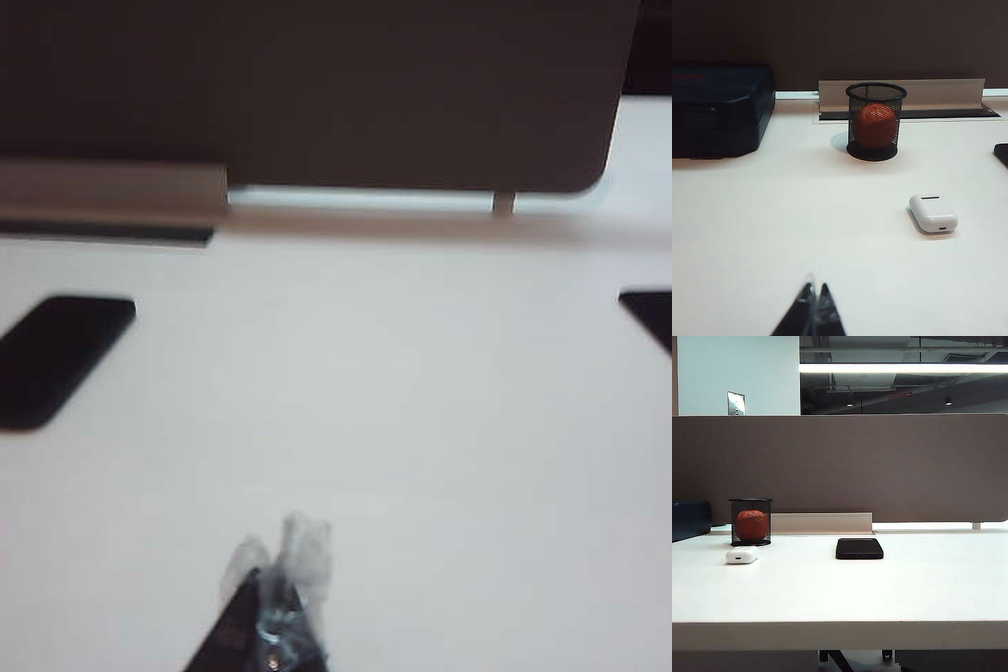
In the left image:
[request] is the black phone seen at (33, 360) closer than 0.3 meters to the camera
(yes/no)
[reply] No
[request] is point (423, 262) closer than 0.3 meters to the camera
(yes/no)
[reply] No
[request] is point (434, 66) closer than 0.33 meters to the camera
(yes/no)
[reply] No
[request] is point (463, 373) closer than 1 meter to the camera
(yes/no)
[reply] Yes
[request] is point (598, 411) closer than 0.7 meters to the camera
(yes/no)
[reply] Yes
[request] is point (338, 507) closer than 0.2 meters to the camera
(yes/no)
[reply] No
